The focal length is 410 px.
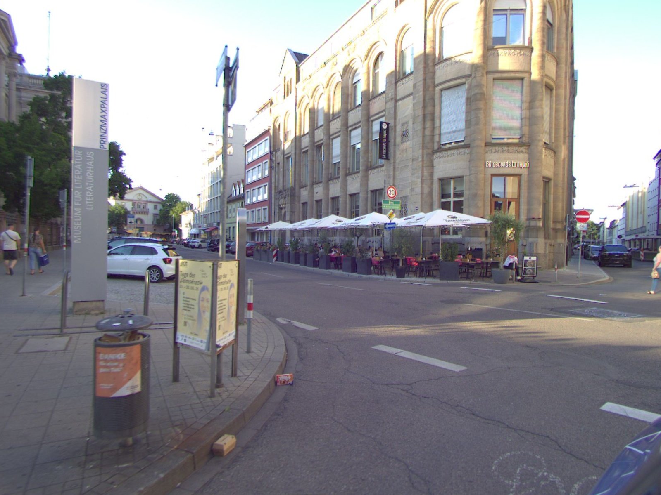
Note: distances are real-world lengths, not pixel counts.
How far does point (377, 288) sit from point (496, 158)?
15.2 meters

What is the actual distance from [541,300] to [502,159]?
16078mm

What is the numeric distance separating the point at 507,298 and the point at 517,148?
16211 mm

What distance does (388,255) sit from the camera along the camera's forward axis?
22514 mm

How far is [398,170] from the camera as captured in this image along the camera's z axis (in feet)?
95.7

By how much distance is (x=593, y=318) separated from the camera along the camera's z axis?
26.5 feet

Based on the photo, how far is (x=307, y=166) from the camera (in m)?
44.5

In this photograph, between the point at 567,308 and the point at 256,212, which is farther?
the point at 256,212

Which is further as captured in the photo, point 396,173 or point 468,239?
point 396,173

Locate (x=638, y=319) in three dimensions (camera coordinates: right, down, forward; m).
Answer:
(5.73, 1.29, 7.98)

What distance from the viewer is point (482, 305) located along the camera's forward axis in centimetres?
975

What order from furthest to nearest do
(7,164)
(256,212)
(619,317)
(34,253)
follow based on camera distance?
(256,212)
(7,164)
(34,253)
(619,317)

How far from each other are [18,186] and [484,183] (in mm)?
28493

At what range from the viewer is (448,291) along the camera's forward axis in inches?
472

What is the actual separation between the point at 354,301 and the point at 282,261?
18.0 meters

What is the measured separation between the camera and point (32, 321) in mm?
6531

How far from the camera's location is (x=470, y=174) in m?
24.8

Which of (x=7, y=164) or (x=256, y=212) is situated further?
(x=256, y=212)

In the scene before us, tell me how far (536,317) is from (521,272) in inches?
468

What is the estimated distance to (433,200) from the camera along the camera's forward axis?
2660 cm

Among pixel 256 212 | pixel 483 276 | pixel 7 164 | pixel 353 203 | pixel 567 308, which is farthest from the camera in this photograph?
pixel 256 212

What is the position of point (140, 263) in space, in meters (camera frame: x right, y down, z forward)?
(-7.35, 0.60, 15.53)

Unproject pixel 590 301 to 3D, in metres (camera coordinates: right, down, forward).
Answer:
(6.27, 1.26, 10.29)
